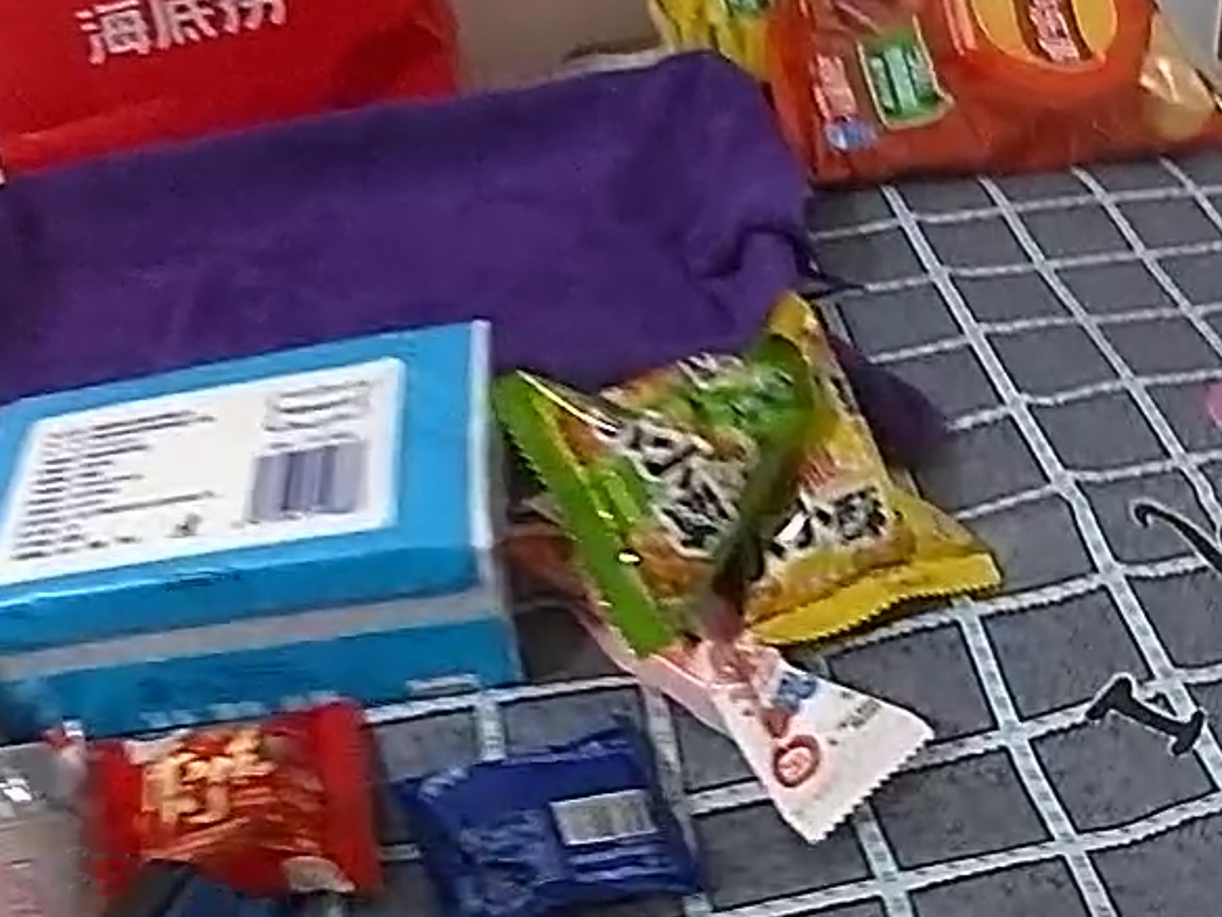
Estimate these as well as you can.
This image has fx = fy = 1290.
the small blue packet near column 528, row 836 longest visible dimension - 0.058 m.
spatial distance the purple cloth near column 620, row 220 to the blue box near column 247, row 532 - 0.234 m.
